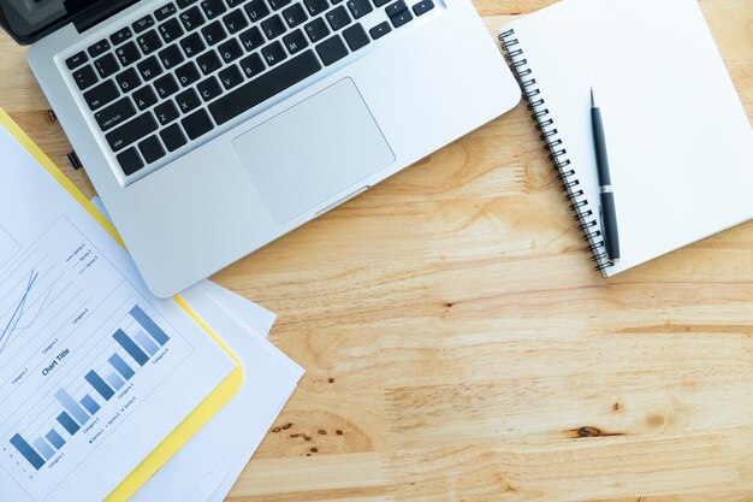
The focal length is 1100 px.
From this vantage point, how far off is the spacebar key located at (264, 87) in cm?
84.9 cm
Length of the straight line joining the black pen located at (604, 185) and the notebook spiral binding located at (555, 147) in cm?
5.0 cm
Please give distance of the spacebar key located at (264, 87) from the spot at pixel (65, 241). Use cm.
19.8 cm
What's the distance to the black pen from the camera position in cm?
87.6 cm
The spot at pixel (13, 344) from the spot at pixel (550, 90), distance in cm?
46.7 cm
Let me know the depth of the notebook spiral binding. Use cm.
88.3 cm
